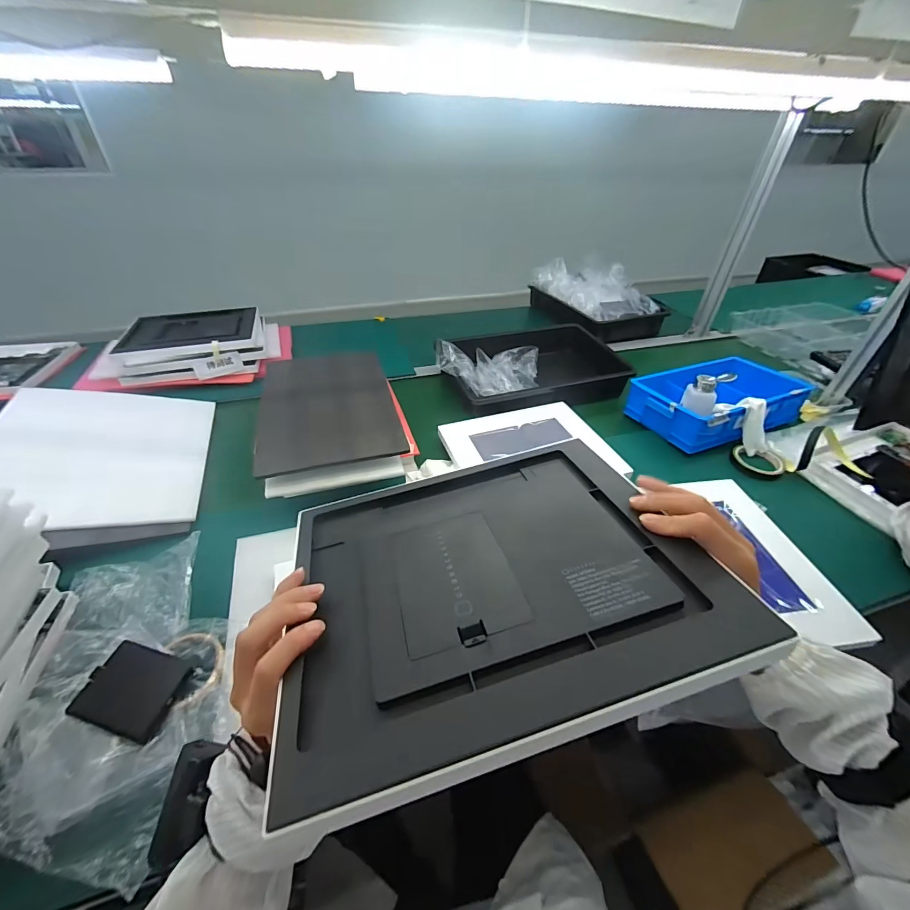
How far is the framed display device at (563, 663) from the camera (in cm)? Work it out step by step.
Edges: (266, 830), (794, 629)
True span ~ 44.5 cm
Span in pixels = sqrt((794 - 266)**2 + (830 - 629)**2) = 565 px
Focal length ~ 400 px
Distance from the camera = focal length * true span / span in pixels = 400 * 44.5 / 565 = 31.5 cm
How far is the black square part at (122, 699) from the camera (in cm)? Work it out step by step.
Edges: (155, 648), (104, 731)
True span ~ 11.2 cm
Span in pixels = sqrt((155 - 104)**2 + (731 - 648)**2) = 97 px
Distance from the camera = focal length * true span / span in pixels = 400 * 11.2 / 97 = 46.2 cm
